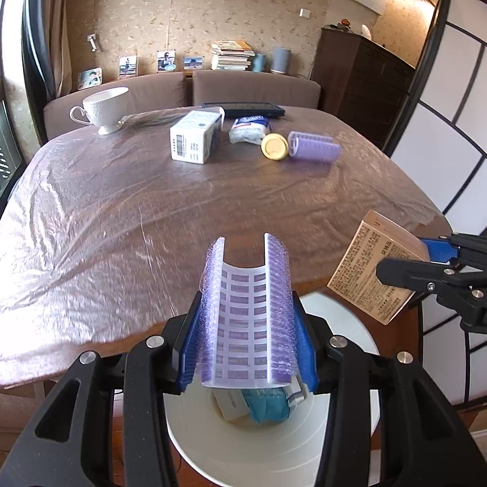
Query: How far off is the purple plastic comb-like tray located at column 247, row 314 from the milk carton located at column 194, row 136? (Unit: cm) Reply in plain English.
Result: From the milk carton located at column 194, row 136 to the purple plastic comb-like tray located at column 247, row 314 it is 22.7cm.
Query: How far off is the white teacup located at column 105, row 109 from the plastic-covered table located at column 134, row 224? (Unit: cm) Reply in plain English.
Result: From the plastic-covered table located at column 134, row 224 to the white teacup located at column 105, row 109 it is 23.8cm.
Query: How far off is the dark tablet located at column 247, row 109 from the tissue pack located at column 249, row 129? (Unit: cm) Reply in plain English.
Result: From the tissue pack located at column 249, row 129 to the dark tablet located at column 247, row 109 it is 11.5cm.
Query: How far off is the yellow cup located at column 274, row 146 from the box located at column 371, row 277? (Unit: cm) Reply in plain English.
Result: From the box located at column 371, row 277 to the yellow cup located at column 274, row 146 it is 21.9cm.
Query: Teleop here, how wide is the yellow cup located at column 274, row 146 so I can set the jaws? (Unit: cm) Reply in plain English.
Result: The physical width of the yellow cup located at column 274, row 146 comes out to 3.7cm.
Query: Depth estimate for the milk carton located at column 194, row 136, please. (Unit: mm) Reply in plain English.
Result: The z-distance from the camera to the milk carton located at column 194, row 136 is 245mm.
